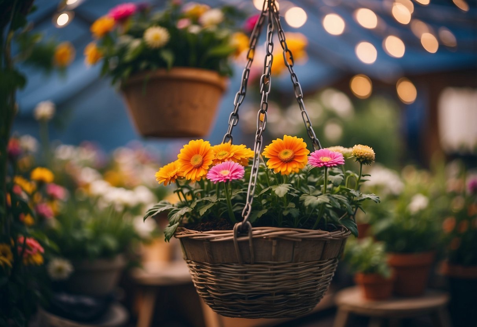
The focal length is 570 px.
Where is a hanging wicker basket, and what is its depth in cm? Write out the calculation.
Pixel: (262, 268)
Opposite edges: (189, 270), (335, 268)
Size in the image = √((335 - 189)² + (270 - 268)²) = 146 px
True size ≈ 25.8 cm
Distance = focal length · true size / size in the image = 570 · 25.8 / 146 = 100.7 cm
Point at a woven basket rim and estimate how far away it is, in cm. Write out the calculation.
Pixel: (264, 233)
Opposite edges: (174, 235), (350, 233)
Size in the image = √((350 - 174)² + (235 - 233)²) = 176 px
True size ≈ 30.4 cm
Distance = focal length · true size / size in the image = 570 · 30.4 / 176 = 98.5 cm
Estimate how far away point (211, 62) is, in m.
1.537
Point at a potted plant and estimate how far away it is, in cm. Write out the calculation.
Pixel: (277, 219)
Opposite edges: (145, 217), (378, 199)
Size in the image = √((378 - 145)² + (217 - 199)²) = 234 px
True size ≈ 42.6 cm
Distance = focal length · true size / size in the image = 570 · 42.6 / 234 = 103.8 cm
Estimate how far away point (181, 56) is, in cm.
151.1
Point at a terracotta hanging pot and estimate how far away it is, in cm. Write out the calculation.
Pixel: (174, 101)
Opposite edges: (127, 105), (220, 98)
Size in the image = √((220 - 127)² + (105 - 98)²) = 93 px
True size ≈ 24.2 cm
Distance = focal length · true size / size in the image = 570 · 24.2 / 93 = 148.3 cm
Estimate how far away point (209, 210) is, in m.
1.096
